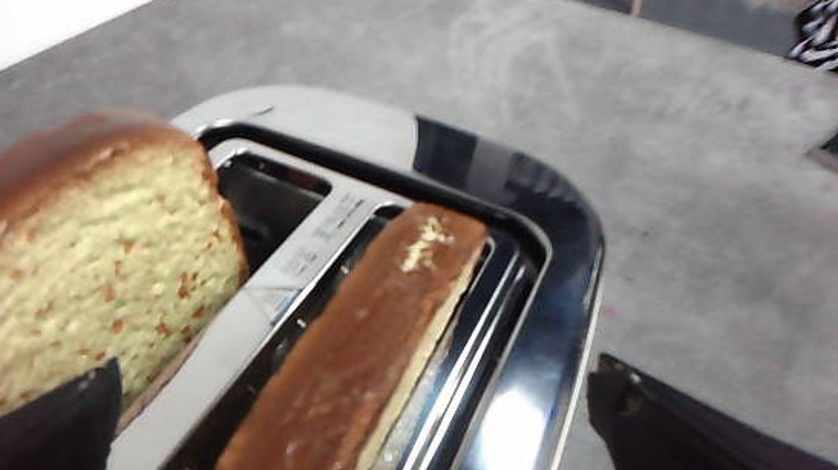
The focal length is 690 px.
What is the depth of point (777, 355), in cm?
41.9
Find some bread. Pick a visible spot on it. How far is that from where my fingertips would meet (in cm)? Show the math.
Where the fingertips would meet: pixel (358, 380), depth: about 13.3 cm
Bread: pixel (291, 469), depth: about 10.6 cm
Forward = object depth - fingertip depth = 10.6 - 13.3 = -2.7 cm
Right of the fingertips: about -1.0 cm
Down from the fingertips: about 0.8 cm
Total distance = sqrt(forward^2 + right^2 + down^2) = sqrt((-2.7)^2 + (-1.0)^2 + 0.8^2) = 3.0 cm
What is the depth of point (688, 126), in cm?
61.4
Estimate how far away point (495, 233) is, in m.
0.207
